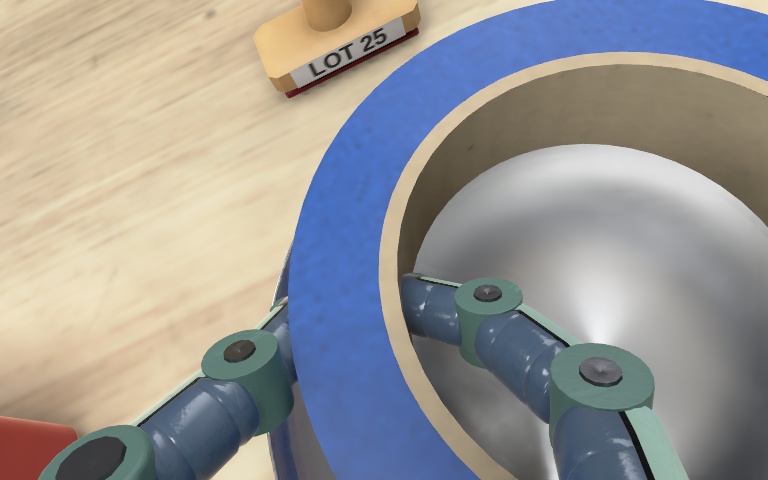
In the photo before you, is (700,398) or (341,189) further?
(700,398)

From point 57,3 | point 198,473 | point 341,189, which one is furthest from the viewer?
point 57,3

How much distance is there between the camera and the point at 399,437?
0.070 meters

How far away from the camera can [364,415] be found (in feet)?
0.236

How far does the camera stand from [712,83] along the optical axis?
8.9 cm

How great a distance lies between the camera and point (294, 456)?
10.4 centimetres

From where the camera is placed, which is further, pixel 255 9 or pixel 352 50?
pixel 255 9

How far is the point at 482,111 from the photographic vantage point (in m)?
0.093

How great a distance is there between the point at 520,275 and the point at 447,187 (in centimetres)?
4.3

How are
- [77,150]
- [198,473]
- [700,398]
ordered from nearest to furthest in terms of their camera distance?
[198,473]
[700,398]
[77,150]

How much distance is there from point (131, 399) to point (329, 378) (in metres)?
0.119

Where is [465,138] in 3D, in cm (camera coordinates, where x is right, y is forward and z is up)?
(1.6, 9.7, 2.0)

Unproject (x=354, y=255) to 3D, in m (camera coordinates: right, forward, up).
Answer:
(-0.005, 0.082, -0.003)

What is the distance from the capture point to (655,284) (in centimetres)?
12.7

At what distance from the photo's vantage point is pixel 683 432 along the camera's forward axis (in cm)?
11.2

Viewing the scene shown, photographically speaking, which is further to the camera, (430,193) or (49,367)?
(49,367)

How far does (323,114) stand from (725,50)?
134 millimetres

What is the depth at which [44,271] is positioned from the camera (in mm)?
194

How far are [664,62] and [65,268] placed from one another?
0.205 m

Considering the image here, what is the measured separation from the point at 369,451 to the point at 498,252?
8.2 centimetres

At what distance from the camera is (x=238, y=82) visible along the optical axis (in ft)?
0.691

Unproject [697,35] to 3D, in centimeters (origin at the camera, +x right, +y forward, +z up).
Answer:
(5.8, 9.2, 3.8)

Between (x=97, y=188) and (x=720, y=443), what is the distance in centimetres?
22.4
